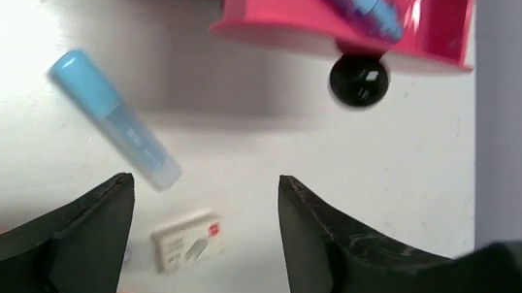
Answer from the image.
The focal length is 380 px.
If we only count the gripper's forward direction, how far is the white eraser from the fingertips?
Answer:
0.044 m
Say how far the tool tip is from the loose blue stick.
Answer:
0.131 m
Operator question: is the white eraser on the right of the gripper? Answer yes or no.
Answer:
no
